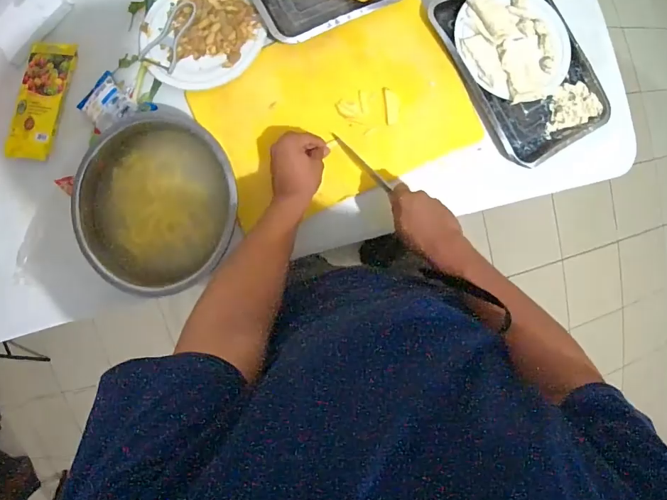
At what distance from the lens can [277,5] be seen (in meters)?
0.657

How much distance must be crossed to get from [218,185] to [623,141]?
2.579 ft

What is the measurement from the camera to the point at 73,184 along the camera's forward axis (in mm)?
628

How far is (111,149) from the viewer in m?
0.634

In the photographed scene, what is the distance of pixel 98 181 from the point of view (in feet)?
2.079

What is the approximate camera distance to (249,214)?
28.27 inches

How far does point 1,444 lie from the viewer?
142.3 centimetres

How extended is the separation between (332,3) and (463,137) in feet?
1.086

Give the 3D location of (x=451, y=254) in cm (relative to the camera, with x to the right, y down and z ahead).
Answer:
(14.8, 0.4, 53.9)

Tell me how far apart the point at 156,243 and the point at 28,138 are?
33.7cm

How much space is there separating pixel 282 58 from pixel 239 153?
0.570 feet

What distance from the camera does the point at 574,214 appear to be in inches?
59.37

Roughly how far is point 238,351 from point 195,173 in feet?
1.338

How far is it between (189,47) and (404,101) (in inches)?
14.82

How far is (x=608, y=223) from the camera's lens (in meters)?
1.517

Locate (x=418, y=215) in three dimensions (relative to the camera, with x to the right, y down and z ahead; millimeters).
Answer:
(115, -46, 585)

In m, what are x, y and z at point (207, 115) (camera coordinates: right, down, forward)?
(-0.210, -0.225, 0.684)

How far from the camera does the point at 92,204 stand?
24.76 inches
